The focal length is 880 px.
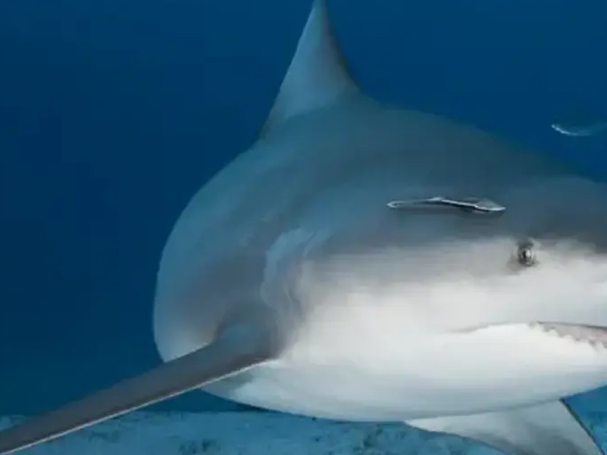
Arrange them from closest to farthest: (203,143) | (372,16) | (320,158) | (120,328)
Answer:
1. (320,158)
2. (120,328)
3. (203,143)
4. (372,16)

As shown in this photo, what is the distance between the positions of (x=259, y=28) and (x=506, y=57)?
7.17 m

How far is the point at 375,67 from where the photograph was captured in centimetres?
2170

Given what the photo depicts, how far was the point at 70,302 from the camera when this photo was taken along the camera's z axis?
1433cm

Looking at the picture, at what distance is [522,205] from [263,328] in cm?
71

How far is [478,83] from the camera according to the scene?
23270mm

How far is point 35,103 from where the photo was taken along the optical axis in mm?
15870

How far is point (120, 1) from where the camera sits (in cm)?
1818

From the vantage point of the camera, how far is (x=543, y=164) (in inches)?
79.8

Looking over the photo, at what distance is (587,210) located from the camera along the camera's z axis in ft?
5.42

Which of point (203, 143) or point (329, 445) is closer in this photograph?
point (329, 445)

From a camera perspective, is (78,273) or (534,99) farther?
(534,99)

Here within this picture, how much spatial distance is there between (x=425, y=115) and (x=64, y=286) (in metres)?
12.7

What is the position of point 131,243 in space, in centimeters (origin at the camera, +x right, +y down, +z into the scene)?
(-309, 28, 1590)

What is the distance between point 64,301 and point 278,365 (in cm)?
1270

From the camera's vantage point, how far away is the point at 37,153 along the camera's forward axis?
50.7 feet

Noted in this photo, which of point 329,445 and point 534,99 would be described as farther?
point 534,99

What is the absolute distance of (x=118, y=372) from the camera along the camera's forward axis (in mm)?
12458

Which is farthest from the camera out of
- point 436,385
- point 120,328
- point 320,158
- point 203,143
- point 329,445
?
point 203,143

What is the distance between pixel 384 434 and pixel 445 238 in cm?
425

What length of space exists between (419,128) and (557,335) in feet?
3.06

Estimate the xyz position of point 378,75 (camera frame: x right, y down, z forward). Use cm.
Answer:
(185, -374, 2162)

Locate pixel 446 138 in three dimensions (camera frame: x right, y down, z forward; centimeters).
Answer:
(37, -23, 227)
